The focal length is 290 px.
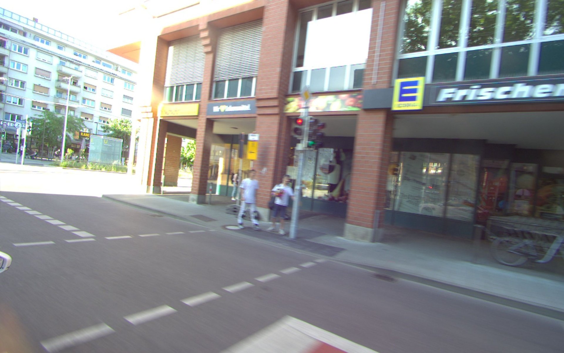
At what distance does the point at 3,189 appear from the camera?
10688mm

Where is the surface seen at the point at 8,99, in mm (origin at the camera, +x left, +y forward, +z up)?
(45195, 47637, 13445)

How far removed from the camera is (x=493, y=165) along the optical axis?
1102 cm

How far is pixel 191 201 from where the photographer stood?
12798 millimetres

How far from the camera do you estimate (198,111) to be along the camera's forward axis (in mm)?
12780

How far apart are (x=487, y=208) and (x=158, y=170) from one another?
14644 millimetres

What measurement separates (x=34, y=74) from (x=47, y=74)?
1948 mm

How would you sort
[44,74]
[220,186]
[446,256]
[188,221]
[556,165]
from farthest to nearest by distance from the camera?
1. [44,74]
2. [220,186]
3. [556,165]
4. [188,221]
5. [446,256]

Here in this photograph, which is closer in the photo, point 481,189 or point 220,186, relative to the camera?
point 481,189

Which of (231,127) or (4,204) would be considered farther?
(231,127)

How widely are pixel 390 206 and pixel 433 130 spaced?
3520mm

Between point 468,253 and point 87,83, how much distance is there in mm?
68408

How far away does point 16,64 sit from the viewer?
4792 centimetres

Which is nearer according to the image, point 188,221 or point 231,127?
point 188,221

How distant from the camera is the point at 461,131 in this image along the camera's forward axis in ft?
31.2

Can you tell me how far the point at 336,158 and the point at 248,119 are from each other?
4.46 m

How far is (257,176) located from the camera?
10.6 metres

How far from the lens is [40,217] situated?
23.4 ft

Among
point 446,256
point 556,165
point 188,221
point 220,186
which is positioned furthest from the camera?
point 220,186

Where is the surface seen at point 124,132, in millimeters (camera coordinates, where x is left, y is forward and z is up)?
(27189, 49541, 8491)

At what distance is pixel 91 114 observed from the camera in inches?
2280

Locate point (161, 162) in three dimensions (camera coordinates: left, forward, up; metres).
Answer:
(6.20, 14.74, 1.05)

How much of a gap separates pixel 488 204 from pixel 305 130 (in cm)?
800
